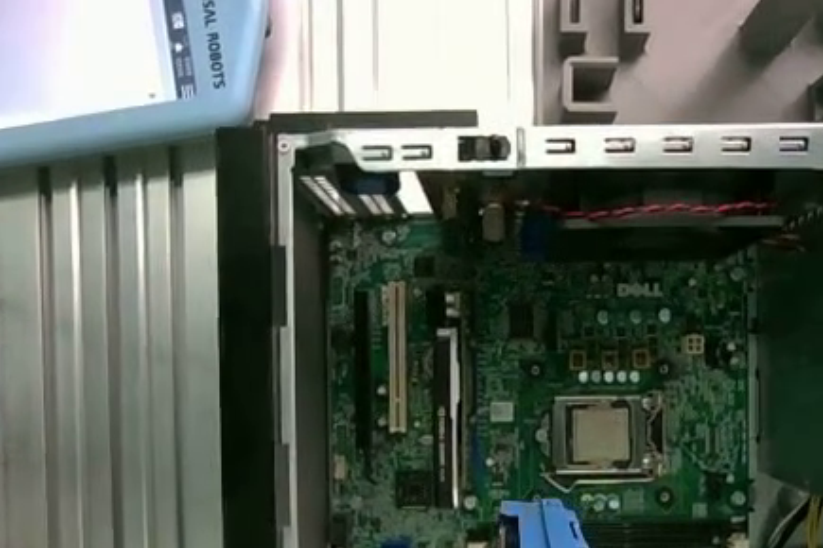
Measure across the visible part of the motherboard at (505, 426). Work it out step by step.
Physical span ≈ 24.3 cm
Endpoints: (332, 426), (748, 426)
Span in pixels = 748 - 332 = 416 px
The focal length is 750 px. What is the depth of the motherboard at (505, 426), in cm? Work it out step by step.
Distance from the camera = focal length · physical span / span in pixels = 750 · 24.3 / 416 = 43.8 cm
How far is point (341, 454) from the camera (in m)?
0.435
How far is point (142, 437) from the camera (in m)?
0.454
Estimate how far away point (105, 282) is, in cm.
45.1
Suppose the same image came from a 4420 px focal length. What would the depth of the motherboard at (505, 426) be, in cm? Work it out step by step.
Distance from the camera = focal length · physical span / span in pixels = 4420 · 24.3 / 416 = 258.2 cm
